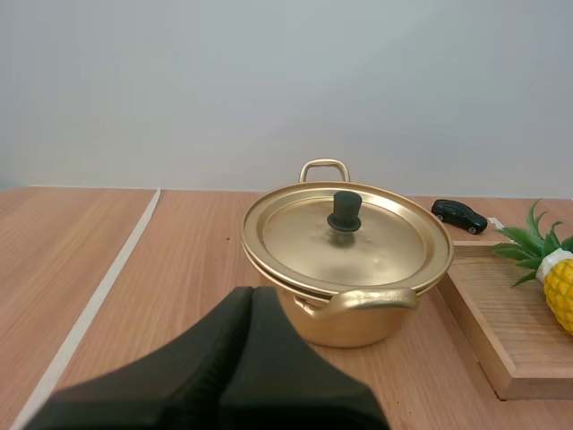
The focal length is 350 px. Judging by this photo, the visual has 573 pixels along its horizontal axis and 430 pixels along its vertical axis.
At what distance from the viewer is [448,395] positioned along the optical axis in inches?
9.63

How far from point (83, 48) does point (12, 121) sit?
0.14 m

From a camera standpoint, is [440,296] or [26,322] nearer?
[26,322]

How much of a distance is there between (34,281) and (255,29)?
13.57 inches

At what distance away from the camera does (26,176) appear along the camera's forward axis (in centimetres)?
47.6

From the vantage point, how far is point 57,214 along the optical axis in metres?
0.42

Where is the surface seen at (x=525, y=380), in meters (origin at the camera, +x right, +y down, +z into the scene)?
(0.159, 0.113, 0.235)

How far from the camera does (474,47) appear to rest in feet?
1.34

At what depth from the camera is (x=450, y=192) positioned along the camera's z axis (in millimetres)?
514

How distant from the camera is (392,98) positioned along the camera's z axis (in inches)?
17.27

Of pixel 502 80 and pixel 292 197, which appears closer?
pixel 292 197

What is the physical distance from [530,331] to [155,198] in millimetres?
439

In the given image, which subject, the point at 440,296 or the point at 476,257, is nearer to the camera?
the point at 440,296

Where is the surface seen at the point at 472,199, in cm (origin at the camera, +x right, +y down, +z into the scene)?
(26.5, -2.2, 51.2)

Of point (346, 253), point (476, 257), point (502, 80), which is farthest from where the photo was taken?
point (502, 80)

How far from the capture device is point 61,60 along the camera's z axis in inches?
15.75

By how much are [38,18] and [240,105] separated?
0.23 metres

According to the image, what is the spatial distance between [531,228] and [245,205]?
0.32 m

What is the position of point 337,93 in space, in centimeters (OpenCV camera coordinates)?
(5.5, -15.0, 43.3)

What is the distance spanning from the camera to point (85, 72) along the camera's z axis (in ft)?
1.34

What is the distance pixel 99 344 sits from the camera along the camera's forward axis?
266mm

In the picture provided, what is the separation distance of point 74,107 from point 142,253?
0.22 m

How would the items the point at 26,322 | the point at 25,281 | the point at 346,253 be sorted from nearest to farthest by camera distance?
the point at 346,253 → the point at 26,322 → the point at 25,281
